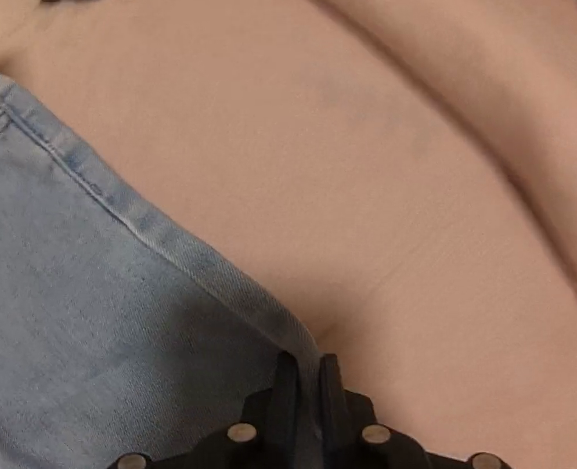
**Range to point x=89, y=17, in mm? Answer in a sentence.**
In this image, the depth of point x=89, y=17 is roughly 229 mm.

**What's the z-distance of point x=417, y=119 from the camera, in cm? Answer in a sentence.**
Point x=417, y=119 has a depth from the camera of 22.9 cm.

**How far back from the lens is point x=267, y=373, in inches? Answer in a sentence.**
From where the picture was taken, point x=267, y=373 is about 4.8 in away.

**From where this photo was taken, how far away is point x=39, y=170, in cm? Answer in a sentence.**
Looking through the camera, point x=39, y=170 is about 14.4 cm away.

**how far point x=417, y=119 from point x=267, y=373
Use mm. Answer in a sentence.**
A straight line from point x=417, y=119 to point x=267, y=373 would be 195 mm long.

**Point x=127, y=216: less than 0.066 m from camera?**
no

